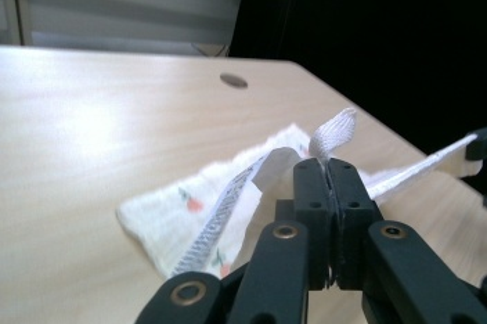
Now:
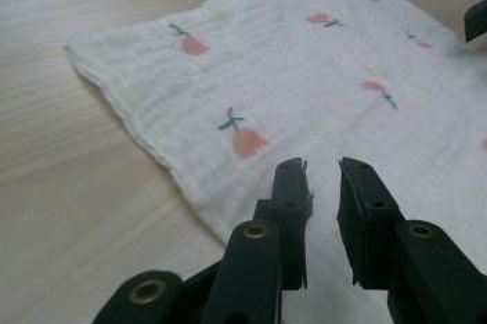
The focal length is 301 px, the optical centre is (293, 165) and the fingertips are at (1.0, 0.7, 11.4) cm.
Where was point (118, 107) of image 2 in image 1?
[151, 254]
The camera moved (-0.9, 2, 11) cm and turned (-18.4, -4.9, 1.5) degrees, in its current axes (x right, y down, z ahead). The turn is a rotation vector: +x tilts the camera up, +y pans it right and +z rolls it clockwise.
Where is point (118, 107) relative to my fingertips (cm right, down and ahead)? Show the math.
Same point in image 1: (151, 254)
Lens distortion: small
Corrected for the turn = (151, 254) rotated by (18.4, 4.9, -1.5) degrees = (187, 157)
Disparity in x = 187 − 118 = 69 px
Pixels from centre = 187 − 293 = -106 px
Depth = (focal length × move right − pixels from centre × move ahead) / disparity = (301 × (-0.9) − (-106) × 11) / 69 = (-270.9 − (-1166)) / 69 = 895.1 / 69 = 13.0 cm
Right of the camera = (x − centre x) × depth / focal length = (118 − 293) × 13.0 / 301 = -7.6 cm
Down from the camera = (y − centre y) × depth / focal length = (107 − 165) × 13.0 / 301 = -2.5 cm
From the fingertips = (right, down, depth) − fingertips = (-7.6, -2.5, 13.0) − (1.0, 0.7, 11.4) = (-8.6, -3.2, 1.6) cm
Between the fingers? no
